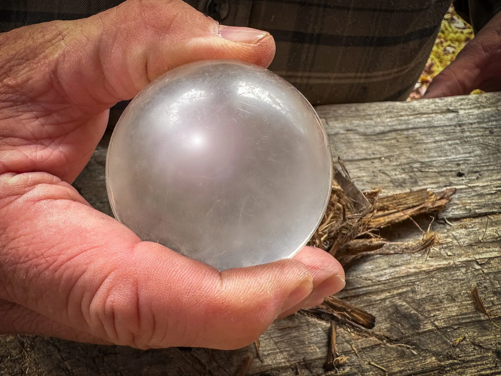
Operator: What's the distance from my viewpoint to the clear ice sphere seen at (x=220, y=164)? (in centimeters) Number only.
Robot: 18.4
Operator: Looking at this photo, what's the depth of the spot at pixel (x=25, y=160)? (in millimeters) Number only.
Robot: 212
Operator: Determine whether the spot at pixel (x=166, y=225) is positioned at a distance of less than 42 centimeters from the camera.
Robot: yes
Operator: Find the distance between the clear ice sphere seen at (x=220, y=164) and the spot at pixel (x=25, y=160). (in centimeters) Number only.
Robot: 6.9
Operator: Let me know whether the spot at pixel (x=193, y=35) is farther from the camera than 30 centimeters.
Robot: no
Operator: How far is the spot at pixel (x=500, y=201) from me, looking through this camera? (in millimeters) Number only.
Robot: 263
